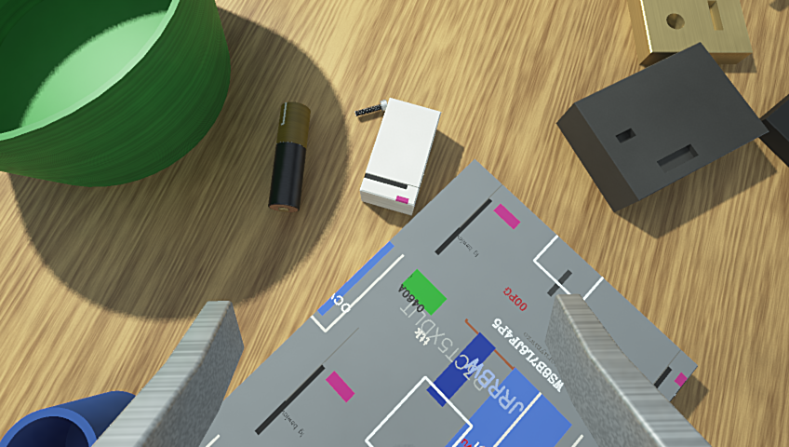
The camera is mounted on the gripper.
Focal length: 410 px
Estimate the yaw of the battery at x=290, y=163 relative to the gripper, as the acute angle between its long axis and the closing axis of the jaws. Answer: 86°
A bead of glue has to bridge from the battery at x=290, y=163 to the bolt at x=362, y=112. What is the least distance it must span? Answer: 3 centimetres
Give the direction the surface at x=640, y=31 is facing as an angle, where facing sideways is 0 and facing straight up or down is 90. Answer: 0°
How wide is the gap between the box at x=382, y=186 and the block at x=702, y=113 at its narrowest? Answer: 8 centimetres
